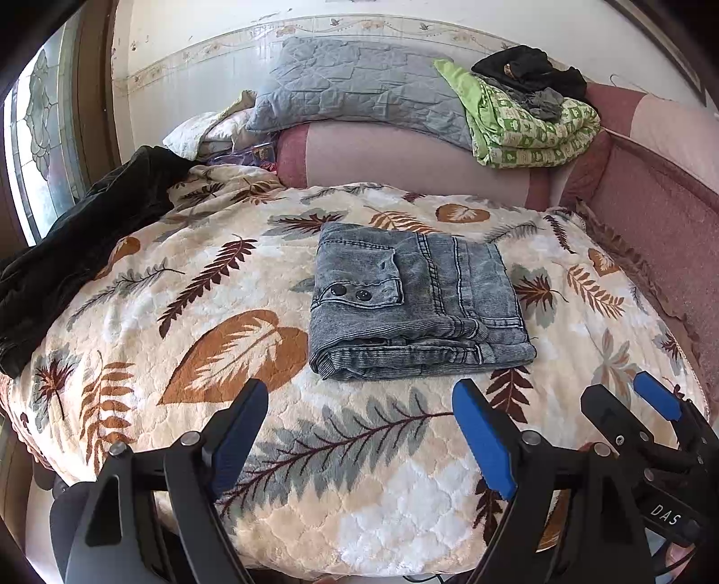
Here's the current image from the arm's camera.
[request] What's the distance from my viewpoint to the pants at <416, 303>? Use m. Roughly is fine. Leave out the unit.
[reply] 0.25
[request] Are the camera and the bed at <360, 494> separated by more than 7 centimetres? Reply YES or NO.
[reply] YES
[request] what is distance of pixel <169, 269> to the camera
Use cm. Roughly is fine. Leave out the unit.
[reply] 34
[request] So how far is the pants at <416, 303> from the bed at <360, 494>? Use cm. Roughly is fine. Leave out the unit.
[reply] 17
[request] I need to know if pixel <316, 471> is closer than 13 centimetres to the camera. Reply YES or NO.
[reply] NO
